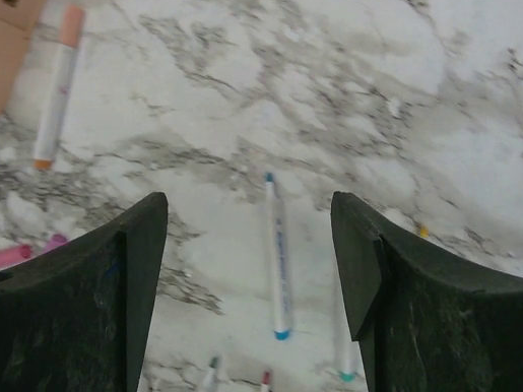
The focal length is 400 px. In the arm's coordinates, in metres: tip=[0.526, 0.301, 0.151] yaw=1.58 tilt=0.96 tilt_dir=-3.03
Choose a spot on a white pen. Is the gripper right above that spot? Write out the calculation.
White pen: pixel (280, 285)
Spot straight below the gripper: (281, 190)
Gap right in the picture ≈ -0.002 m
Gap up in the picture ≈ -0.066 m
Picture right, in the arm's axes = (cos(yaw), sin(yaw)) = (cos(1.58), sin(1.58)) = (-0.009, 1.000)
Picture up, in the arm's axes = (-sin(yaw), cos(yaw)) = (-1.000, -0.009)
Move = gap right · picture right + gap up · picture up = -0.002 · (-0.009, 1.000) + (-0.066) · (-1.000, -0.009) = (0.066, -0.001) m
Goal = tip + move = (0.526, 0.301) + (0.066, -0.001) = (0.592, 0.300) m
Distance to move = √(0.066² + (-0.001)²) = 0.066 m
Lined up (within 0.02 m)? 0.066 ≥ 0.02, so no
